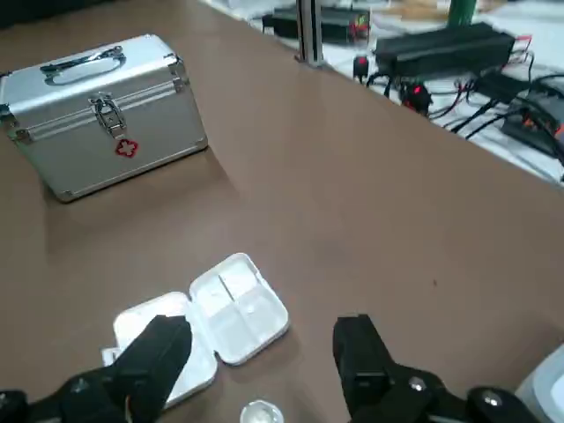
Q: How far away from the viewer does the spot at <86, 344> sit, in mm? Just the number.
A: 355
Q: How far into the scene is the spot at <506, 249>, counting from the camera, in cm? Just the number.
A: 38
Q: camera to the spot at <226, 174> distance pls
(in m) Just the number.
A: 0.54
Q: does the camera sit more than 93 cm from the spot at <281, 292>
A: Nope.
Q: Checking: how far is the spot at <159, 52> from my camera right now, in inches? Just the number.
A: 20
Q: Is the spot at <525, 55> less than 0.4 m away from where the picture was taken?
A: Nope.
